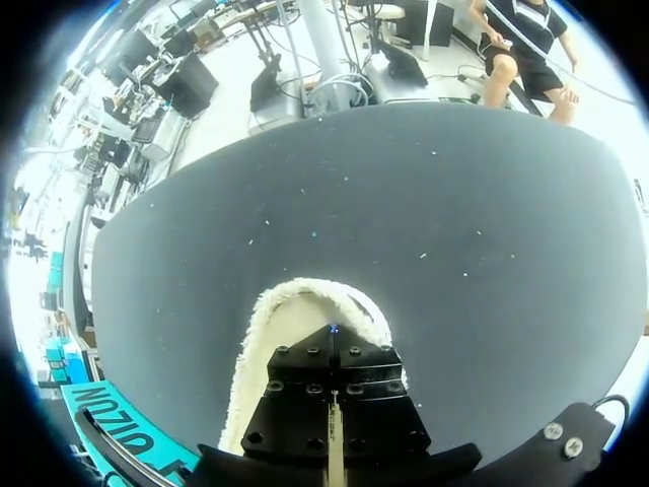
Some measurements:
How far apart, point to point, are the surface at <295, 219> and the surface at <400, 306>? [centimetres]
That's roughly 9.1 cm.
Tell me the distance from the camera to the surface at <295, 219>. [centimetres]
Maybe 14.7 cm.
Who's closer to the camera, the surface at <455, 392> or the surface at <238, 356>?
I'd say the surface at <455, 392>.
So how far away from us is the surface at <204, 372> in this picture? [centimetres]
Maybe 14.3 cm.
Depth to the surface at <400, 306>, please. [centimetres]
Around 12.5 cm.
Pick the nearer of the surface at <491, 275> and the surface at <172, 140>.
The surface at <491, 275> is the nearer one.
